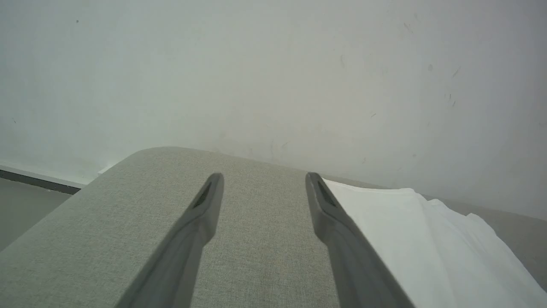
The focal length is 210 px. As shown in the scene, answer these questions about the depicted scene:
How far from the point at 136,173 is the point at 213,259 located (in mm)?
228

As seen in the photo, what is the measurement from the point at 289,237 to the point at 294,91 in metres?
0.363

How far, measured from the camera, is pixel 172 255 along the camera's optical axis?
6.0 centimetres

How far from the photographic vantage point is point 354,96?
515 millimetres

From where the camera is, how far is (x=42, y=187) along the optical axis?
2.568 feet

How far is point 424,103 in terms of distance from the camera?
19.87 inches

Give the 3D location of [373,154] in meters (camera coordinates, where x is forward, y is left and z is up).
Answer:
(0.581, -0.285, -0.014)

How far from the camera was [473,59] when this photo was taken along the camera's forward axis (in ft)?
1.474

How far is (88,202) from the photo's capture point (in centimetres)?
28.8

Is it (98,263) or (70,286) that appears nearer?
(70,286)

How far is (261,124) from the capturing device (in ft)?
1.883

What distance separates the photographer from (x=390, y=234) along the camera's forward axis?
305mm

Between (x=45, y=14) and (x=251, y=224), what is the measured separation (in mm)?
727

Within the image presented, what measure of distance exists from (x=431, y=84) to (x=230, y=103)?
0.492 metres

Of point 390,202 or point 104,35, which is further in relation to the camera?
point 104,35

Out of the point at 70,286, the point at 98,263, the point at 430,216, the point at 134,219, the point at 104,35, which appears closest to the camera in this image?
the point at 70,286

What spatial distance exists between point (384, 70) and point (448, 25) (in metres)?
0.152

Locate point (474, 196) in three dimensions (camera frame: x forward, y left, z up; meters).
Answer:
(0.610, -0.619, -0.142)

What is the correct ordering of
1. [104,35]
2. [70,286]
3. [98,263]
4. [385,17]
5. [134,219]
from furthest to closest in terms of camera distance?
1. [104,35]
2. [385,17]
3. [134,219]
4. [98,263]
5. [70,286]

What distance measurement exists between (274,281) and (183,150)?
34.9cm

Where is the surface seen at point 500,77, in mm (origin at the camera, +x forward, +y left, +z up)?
(458, -537, 169)

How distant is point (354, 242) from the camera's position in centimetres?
6.7

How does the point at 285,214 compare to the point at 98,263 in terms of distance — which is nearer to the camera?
the point at 98,263
